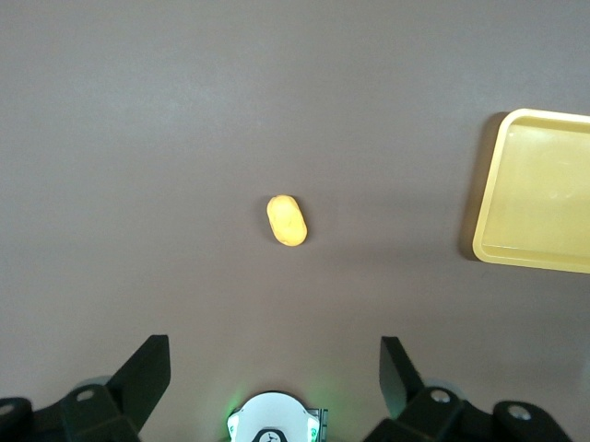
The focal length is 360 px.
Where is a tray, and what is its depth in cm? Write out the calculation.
Pixel: (533, 221)
Edges: (530, 266), (546, 112)
Span in the image = √((546 - 530)² + (266 - 112)²) = 155 px
Actual span ≈ 26.1 cm
Distance from the camera = focal length · actual span / span in the image = 360 · 26.1 / 155 = 60.6 cm
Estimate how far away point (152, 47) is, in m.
0.568
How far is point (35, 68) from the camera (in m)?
0.577
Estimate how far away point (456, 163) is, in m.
0.605
